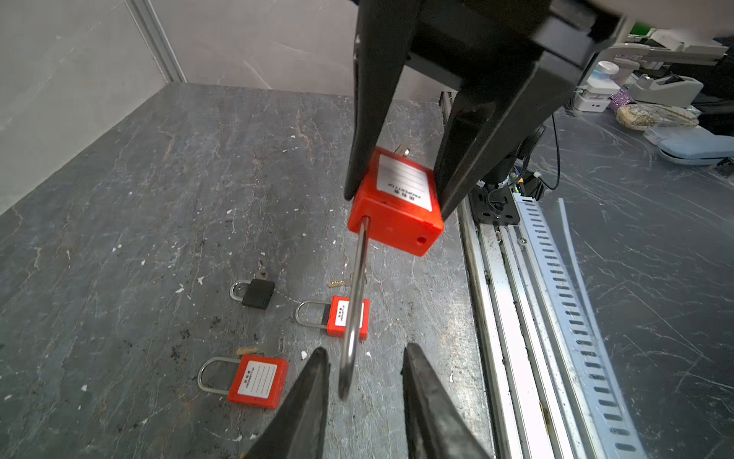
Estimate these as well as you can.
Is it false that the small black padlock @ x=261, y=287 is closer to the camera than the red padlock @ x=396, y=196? Yes
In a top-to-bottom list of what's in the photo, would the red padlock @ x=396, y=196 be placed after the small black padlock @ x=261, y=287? No
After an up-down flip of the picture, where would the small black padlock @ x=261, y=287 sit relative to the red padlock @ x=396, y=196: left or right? Left
